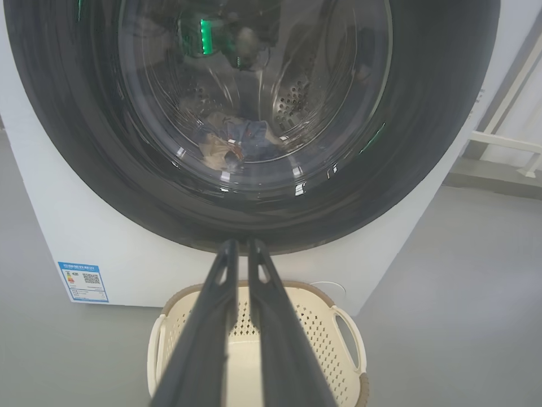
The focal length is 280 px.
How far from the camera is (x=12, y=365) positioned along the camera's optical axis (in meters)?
0.412

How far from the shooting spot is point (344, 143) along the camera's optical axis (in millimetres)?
377

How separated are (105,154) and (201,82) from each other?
0.476 feet

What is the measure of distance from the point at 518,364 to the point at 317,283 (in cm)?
53.4

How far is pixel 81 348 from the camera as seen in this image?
0.461m

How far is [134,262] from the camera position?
45.3 cm

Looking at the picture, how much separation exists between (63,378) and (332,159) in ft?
1.835

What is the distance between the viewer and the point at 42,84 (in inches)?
10.46

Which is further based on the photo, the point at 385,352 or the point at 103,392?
the point at 385,352

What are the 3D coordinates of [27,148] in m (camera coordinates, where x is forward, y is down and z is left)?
(0.337, -0.073, 0.318)

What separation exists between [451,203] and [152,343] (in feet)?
4.365

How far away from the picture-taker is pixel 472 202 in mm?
1303

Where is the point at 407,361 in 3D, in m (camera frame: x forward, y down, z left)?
(0.575, 0.332, -0.287)

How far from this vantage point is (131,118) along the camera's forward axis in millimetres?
331

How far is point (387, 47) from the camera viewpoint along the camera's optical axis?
308 mm

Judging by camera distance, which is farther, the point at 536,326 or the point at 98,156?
the point at 536,326

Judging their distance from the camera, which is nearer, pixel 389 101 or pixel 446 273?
pixel 389 101

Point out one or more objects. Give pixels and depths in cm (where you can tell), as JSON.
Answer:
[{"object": "basket", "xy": [346, 338]}, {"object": "clothes", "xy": [234, 149]}, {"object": "washing machine door", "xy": [76, 113], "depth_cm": 29.5}]
